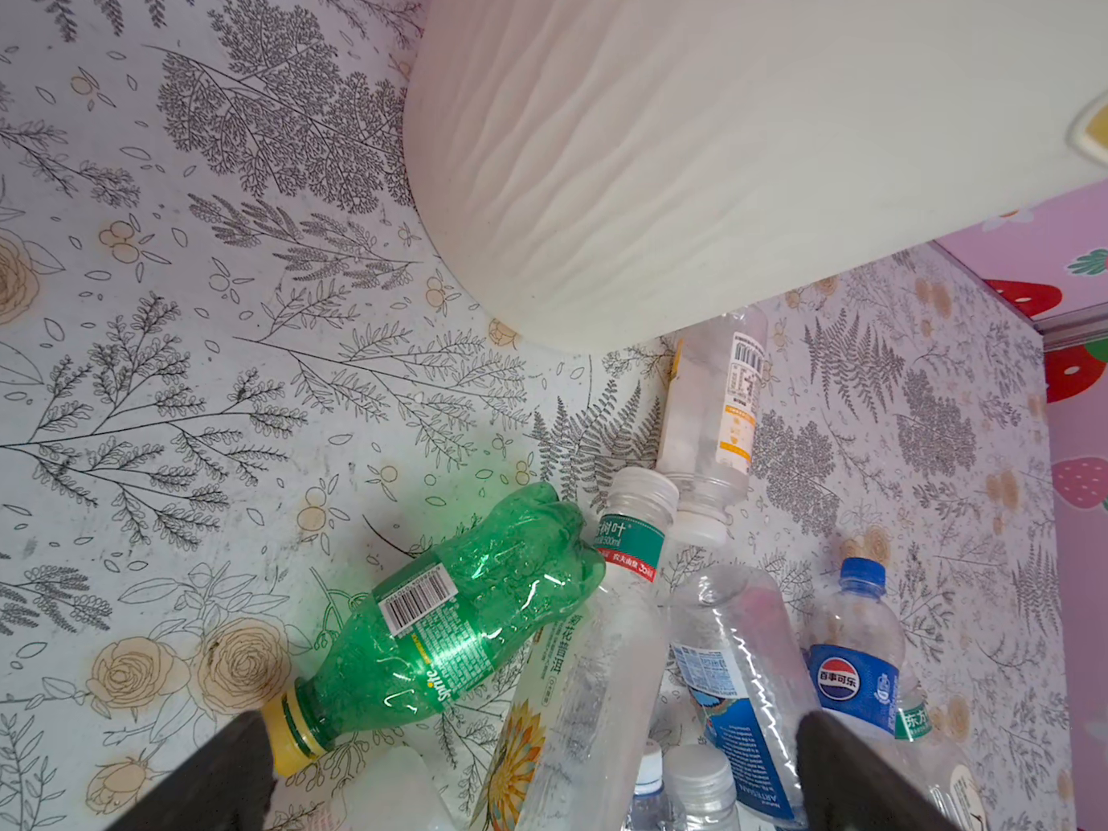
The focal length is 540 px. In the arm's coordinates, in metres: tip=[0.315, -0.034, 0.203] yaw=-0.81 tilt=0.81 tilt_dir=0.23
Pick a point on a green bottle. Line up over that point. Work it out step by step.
Green bottle: pixel (445, 620)
Going straight down, the gripper lands at: (362, 636)
Error right in the picture ≈ 0.032 m
Error up in the picture ≈ 0.006 m
Picture right, in the arm's axes = (cos(yaw), sin(yaw)) = (cos(-0.81), sin(-0.81)) = (0.689, -0.724)
Picture up, in the arm's axes = (-sin(yaw), cos(yaw)) = (0.724, 0.689)
Move = error right × picture right + error up × picture up = 0.032 × (0.689, -0.724) + 0.006 × (0.724, 0.689) = (0.026, -0.019) m
Goal = tip + move = (0.315, -0.034) + (0.026, -0.019) = (0.341, -0.053) m
Distance to move = √(0.026² + (-0.019)²) = 0.032 m
Already lined up (within 0.02 m)? 0.032 ≥ 0.02, so no
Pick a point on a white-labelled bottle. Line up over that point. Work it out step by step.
White-labelled bottle: pixel (718, 359)
Going straight down, the gripper lands at: (362, 636)
Error right in the picture ≈ 0.214 m
Error up in the picture ≈ 0.146 m
Picture right, in the arm's axes = (cos(yaw), sin(yaw)) = (cos(-0.81), sin(-0.81)) = (0.689, -0.724)
Picture up, in the arm's axes = (-sin(yaw), cos(yaw)) = (0.724, 0.689)
Move = error right × picture right + error up × picture up = 0.214 × (0.689, -0.724) + 0.146 × (0.724, 0.689) = (0.253, -0.054) m
Goal = tip + move = (0.315, -0.034) + (0.253, -0.054) = (0.568, -0.088) m
Distance to move = √(0.253² + (-0.054)²) = 0.259 m
Already lined up (within 0.02 m)? 0.259 ≥ 0.02, so no
